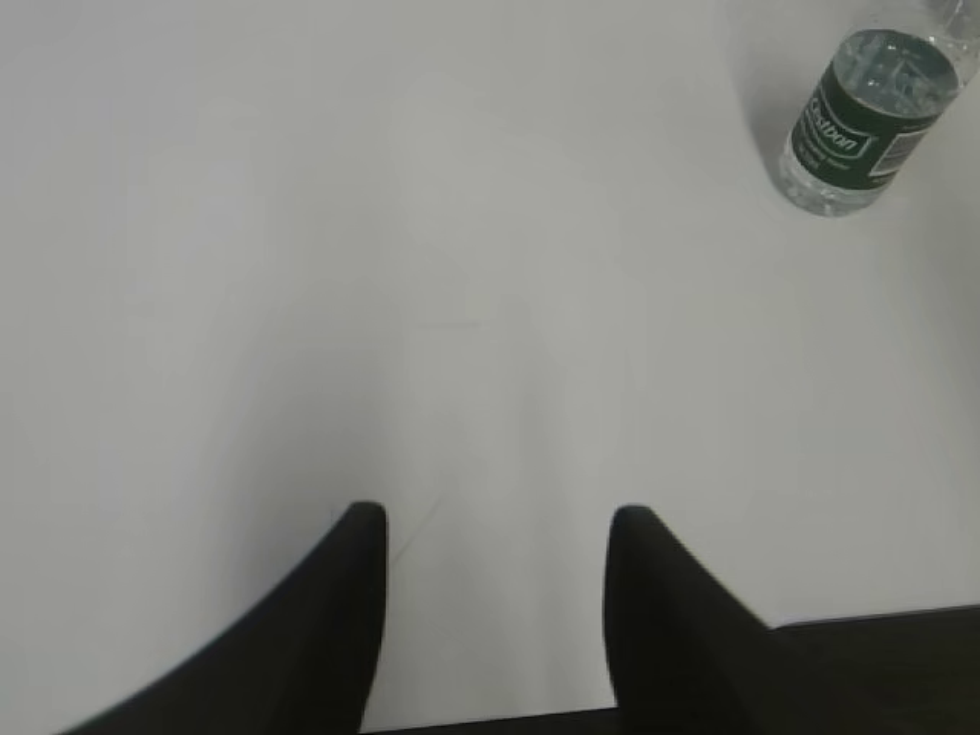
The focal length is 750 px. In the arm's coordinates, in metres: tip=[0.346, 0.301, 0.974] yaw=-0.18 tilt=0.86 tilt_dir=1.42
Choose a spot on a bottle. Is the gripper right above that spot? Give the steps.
Bottle: at (867, 106)
Where the gripper would land: (512, 666)
Error right in the picture ≈ 0.176 m
Error up in the picture ≈ 0.252 m
Picture right, in the arm's axes = (cos(yaw), sin(yaw)) = (cos(-0.18), sin(-0.18)) = (0.984, -0.179)
Picture up, in the arm's axes = (-sin(yaw), cos(yaw)) = (0.179, 0.984)
Move = error right * picture right + error up * picture up = 0.176 * (0.984, -0.179) + 0.252 * (0.179, 0.984) = (0.218, 0.216) m
Target = tip + move = (0.346, 0.301) + (0.218, 0.216) = (0.564, 0.517) m
Distance to move = sqrt(0.218^2 + 0.216^2) = 0.307 m
Lined up (within 0.02 m)? 0.307 >= 0.02, so no
